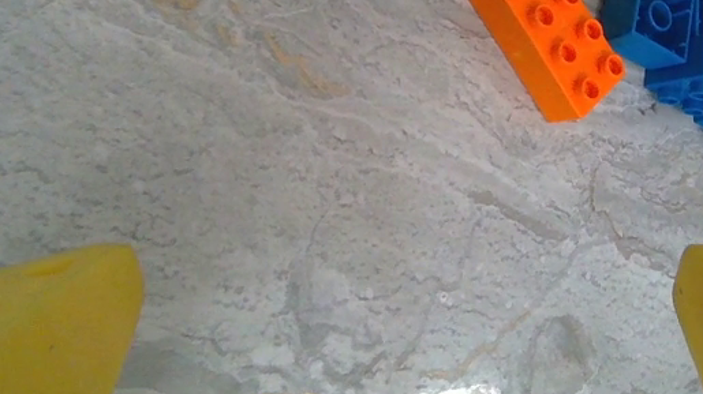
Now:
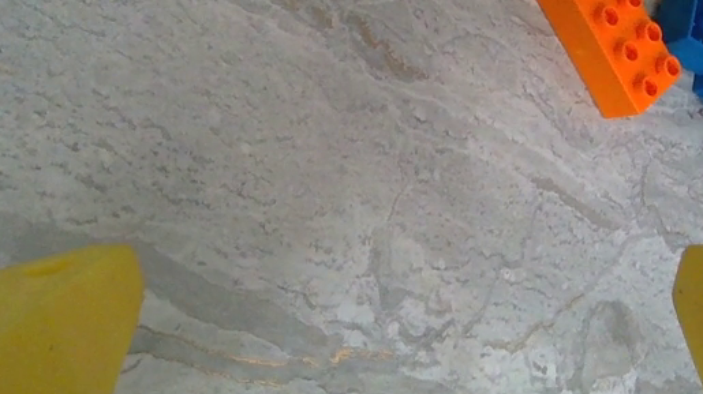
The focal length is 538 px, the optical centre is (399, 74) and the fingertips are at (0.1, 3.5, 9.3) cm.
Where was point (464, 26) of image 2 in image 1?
[388, 34]
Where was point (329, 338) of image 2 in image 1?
[243, 386]
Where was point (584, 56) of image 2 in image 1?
[522, 58]
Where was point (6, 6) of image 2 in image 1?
out of view
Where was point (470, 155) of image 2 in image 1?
[398, 173]
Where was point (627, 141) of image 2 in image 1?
[573, 144]
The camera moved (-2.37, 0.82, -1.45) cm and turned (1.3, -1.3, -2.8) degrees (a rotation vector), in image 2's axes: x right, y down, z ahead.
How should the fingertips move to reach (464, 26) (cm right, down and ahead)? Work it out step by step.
Same point in image 1: (388, 34)
Lens distortion: small
With the camera's turn undone = (388, 34) rotated by (-1.3, 1.3, 2.8) degrees = (402, 46)
Parallax in x = 402 - 464 = -62 px
Pixels from centre = 402 - 399 = 3 px
Depth = (focal length * move right - pixels from centre * move ahead) / parallax = (538 * (-2.37) - 3 * (-1.45)) / (-62) = (-1275.06 - (-4.35)) / (-62) = -1270.71 / (-62) = 20.5 cm
Right of the camera = (x - centre x) * depth / focal length = (464 - 399) * 20.5 / 538 = 2.5 cm
Down from the camera = (y - centre y) * depth / focal length = (26 - 74) * 20.5 / 538 = -1.8 cm
Offset = (right, down, depth) - fingertips = (2.5, -1.8, 20.5) - (0.1, 3.5, 9.3) = (2.4, -5.3, 11.2) cm
Between the fingers? no
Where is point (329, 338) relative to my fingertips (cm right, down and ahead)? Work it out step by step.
Same point in image 1: (243, 386)
Lens distortion: small
With the camera's turn undone = (243, 386) rotated by (-1.3, 1.3, 2.8) degrees = (239, 393)
Parallax in x = 239 - 329 = -90 px
Pixels from centre = 239 - 399 = -160 px
Depth = (focal length * move right - pixels from centre * move ahead) / parallax = (538 * (-2.37) - (-160) * (-1.45)) / (-90) = (-1275.06 - 232) / (-90) = -1507.06 / (-90) = 16.7 cm
Right of the camera = (x - centre x) * depth / focal length = (329 - 399) * 16.7 / 538 = -2.2 cm
Down from the camera = (y - centre y) * depth / focal length = (338 - 74) * 16.7 / 538 = 8.2 cm
Offset = (right, down, depth) - fingertips = (-2.2, 8.2, 16.7) - (0.1, 3.5, 9.3) = (-2.3, 4.7, 7.4) cm
Between the fingers? no
